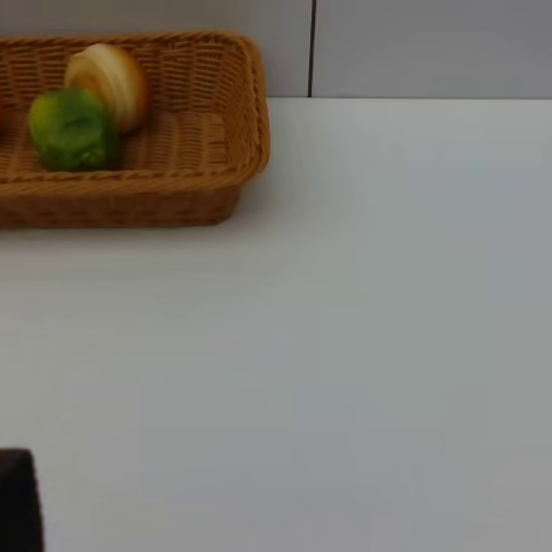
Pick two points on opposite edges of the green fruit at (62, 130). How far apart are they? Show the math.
Real span ≈ 5.9 cm
Endpoints: (30, 133), (114, 127)
Span in pixels = √((114 − 30)² + (133 − 127)²) = 84 px
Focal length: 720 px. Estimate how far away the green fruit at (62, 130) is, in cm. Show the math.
Distance = focal length × real span / span in pixels = 720 × 5.9 / 84 = 50.6 cm
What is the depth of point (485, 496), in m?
0.406
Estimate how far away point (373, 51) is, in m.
0.644
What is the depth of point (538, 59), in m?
0.653
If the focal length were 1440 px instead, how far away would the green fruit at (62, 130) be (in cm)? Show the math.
Distance = focal length × real span / span in pixels = 1440 × 5.9 / 84 = 101.1 cm
